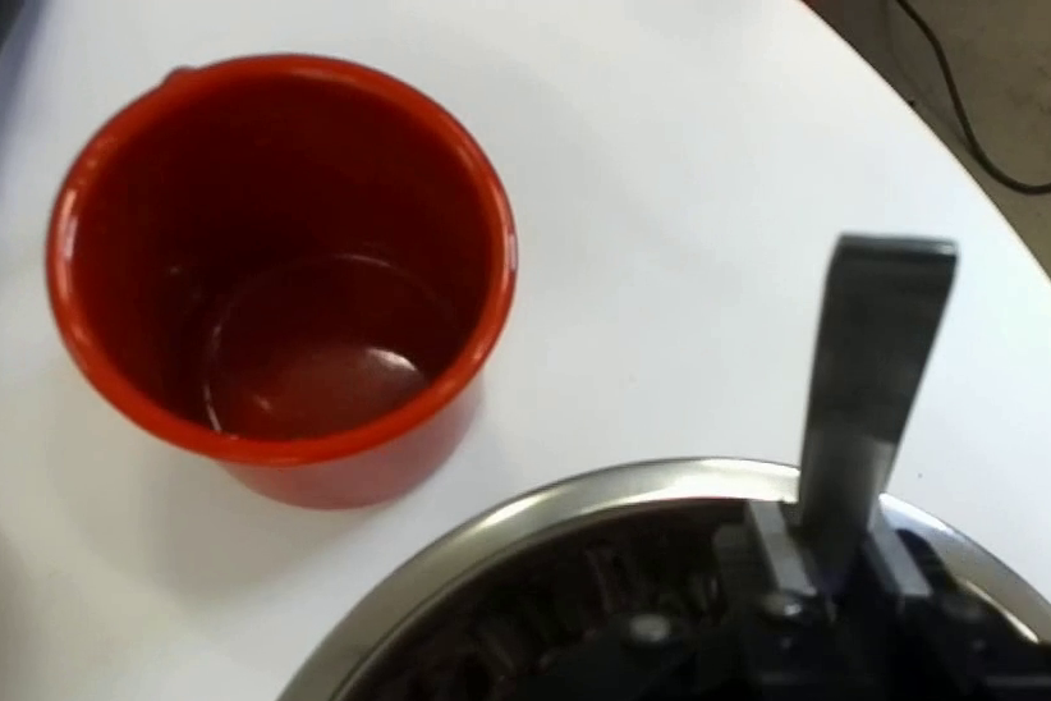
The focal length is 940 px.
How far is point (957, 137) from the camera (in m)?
1.349
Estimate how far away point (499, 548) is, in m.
0.185
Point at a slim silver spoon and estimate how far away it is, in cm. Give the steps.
Position in the image: (880, 340)
Endpoints: (808, 395), (908, 420)
Size in the image = √((908 − 808)² + (420 − 395)²) = 103 px
True size ≈ 1.5 cm
Distance = focal length × true size / size in the image = 940 × 1.5 / 103 = 13.7 cm
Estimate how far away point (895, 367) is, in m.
0.132
